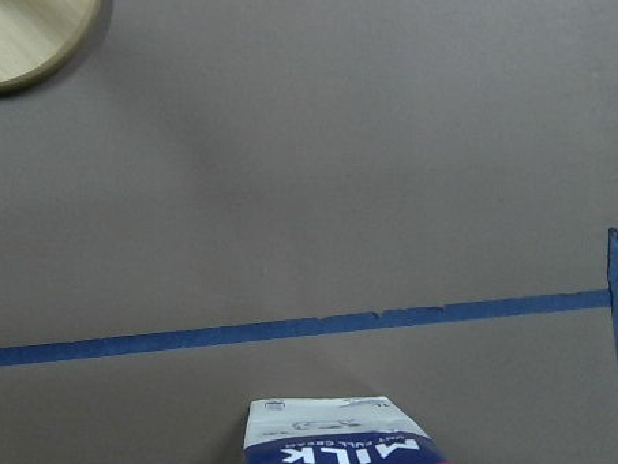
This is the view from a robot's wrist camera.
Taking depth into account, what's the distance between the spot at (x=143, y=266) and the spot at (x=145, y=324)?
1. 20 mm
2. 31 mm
2

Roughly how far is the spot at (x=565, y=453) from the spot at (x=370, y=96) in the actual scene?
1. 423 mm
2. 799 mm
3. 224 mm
3

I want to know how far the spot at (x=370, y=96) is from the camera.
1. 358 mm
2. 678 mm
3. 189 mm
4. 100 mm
1

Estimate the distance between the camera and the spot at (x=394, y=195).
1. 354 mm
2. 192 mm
1

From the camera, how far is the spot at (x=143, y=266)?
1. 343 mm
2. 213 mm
1

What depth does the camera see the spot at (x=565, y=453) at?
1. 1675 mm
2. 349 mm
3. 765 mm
2

